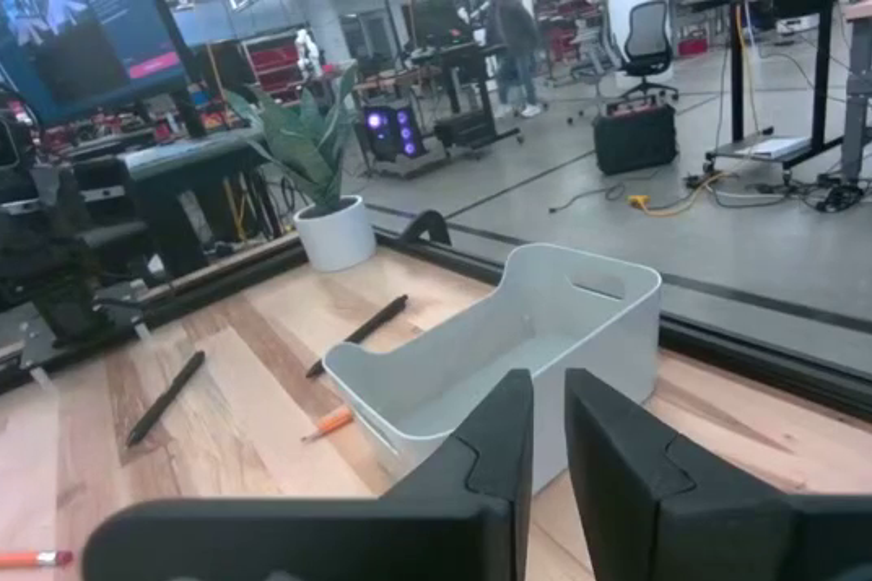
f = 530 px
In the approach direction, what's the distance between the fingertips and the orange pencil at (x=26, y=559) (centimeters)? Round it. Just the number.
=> 16
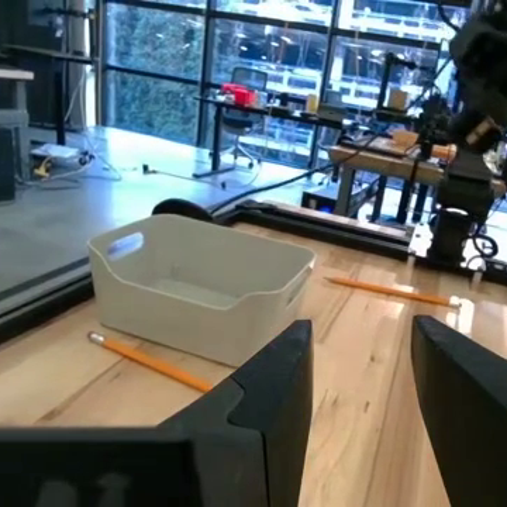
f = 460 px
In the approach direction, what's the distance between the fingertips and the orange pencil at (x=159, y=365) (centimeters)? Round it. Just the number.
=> 24
